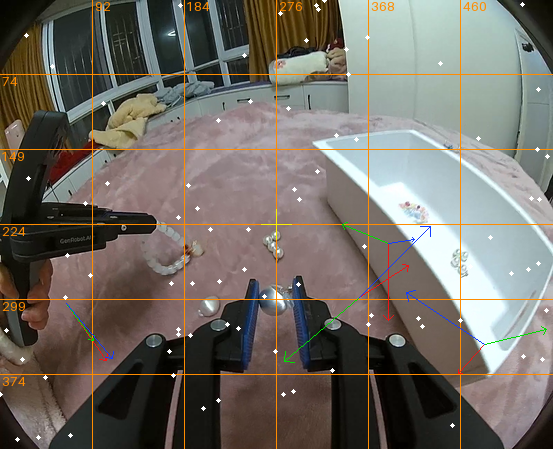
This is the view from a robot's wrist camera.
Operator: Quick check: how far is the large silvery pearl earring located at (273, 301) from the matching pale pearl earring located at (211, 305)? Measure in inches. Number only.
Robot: 4.8
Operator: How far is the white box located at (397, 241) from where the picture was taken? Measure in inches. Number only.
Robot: 5.7
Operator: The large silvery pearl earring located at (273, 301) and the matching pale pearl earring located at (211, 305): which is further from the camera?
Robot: matching pale pearl earring
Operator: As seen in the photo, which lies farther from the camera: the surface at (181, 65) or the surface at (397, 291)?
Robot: surface at (181, 65)
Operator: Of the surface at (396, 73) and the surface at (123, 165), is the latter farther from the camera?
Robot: Nope
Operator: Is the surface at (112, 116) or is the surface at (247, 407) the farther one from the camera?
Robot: surface at (112, 116)
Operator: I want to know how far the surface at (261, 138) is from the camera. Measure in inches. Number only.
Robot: 18.6
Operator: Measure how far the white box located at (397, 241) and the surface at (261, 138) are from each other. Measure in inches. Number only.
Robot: 16.5
